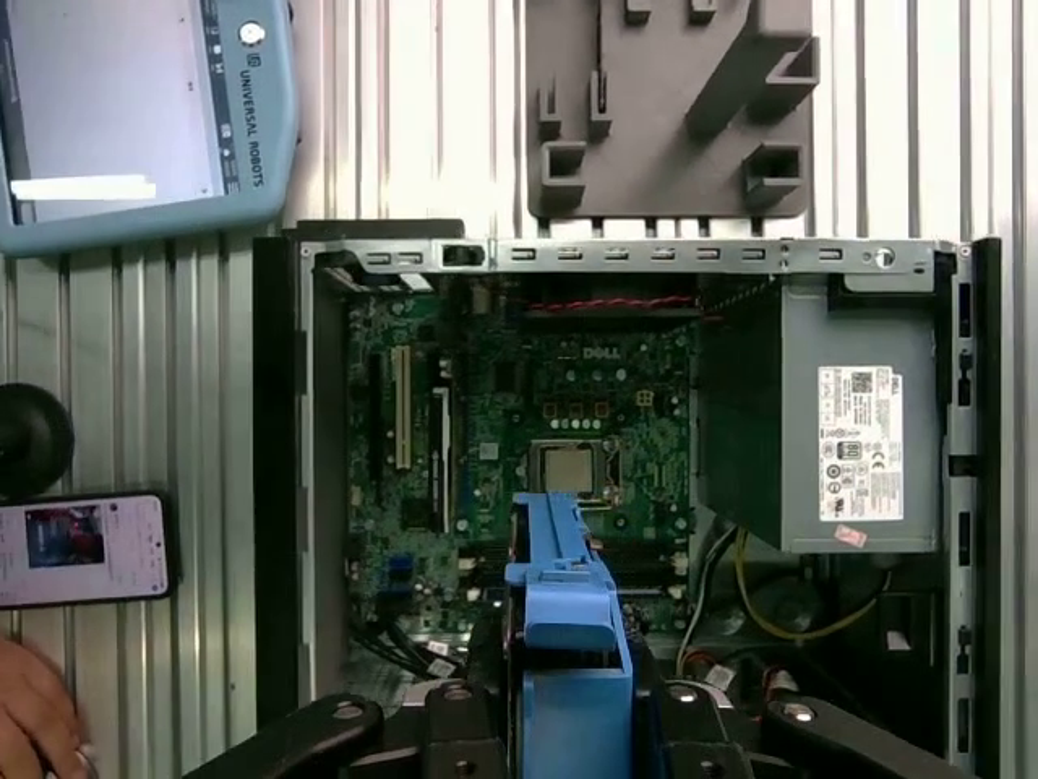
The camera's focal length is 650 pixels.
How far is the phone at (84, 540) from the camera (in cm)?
47.7
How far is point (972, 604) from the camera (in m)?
0.311
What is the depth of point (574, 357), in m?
0.459
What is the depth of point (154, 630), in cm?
47.7
